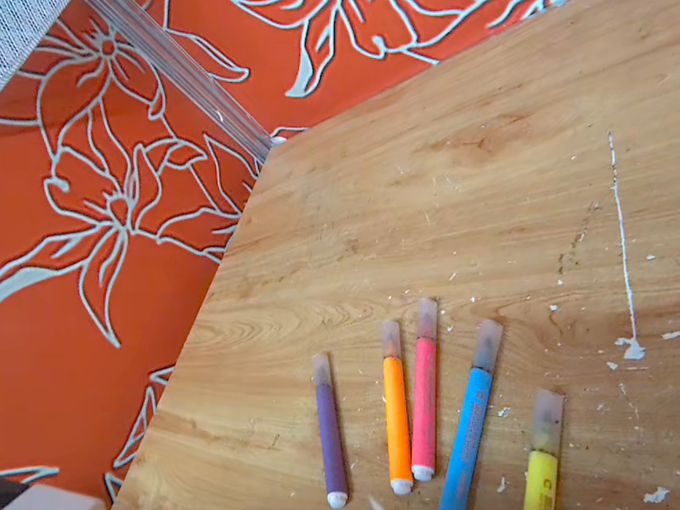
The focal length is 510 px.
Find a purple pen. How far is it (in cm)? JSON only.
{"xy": [336, 478], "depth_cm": 39.1}
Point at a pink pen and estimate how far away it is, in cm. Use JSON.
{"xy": [426, 346], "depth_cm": 39.3}
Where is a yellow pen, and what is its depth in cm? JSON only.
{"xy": [542, 484], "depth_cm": 28.2}
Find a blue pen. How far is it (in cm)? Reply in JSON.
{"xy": [481, 374], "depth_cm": 34.5}
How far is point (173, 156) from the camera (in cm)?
80.2
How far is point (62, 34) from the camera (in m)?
0.71
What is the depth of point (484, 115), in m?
0.51
